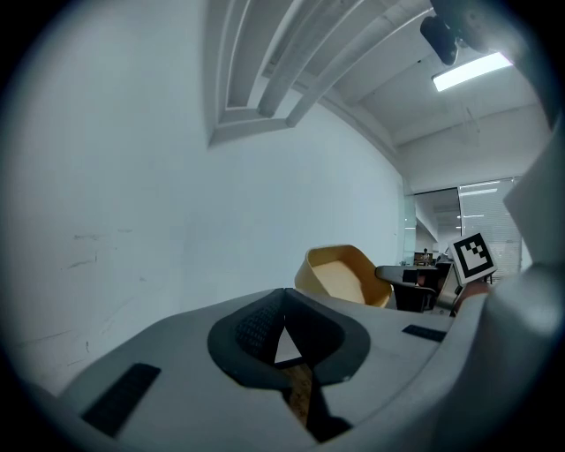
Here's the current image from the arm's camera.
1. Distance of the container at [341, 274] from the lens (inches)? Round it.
around 9 in
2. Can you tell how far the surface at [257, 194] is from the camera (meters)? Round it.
around 0.33 m
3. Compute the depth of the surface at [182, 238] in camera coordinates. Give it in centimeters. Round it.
around 27 cm
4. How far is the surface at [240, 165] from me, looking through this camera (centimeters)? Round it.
around 29 cm
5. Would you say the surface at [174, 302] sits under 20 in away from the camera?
yes
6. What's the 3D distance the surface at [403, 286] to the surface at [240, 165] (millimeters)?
around 396 mm
